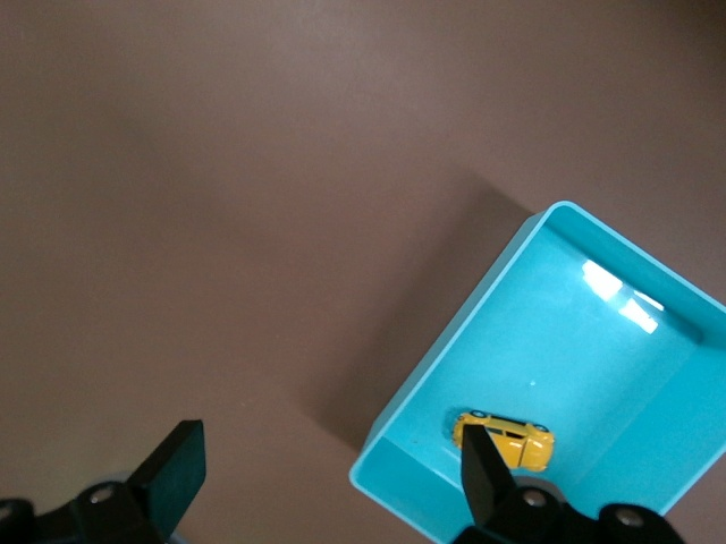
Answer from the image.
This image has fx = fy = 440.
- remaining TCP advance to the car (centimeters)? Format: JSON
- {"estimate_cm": 27.7}
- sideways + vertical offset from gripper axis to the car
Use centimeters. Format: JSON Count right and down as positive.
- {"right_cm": 18.1, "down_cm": 15.3}
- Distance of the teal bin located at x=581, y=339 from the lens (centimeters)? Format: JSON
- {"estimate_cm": 46.4}
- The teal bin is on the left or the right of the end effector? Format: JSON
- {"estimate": "right"}
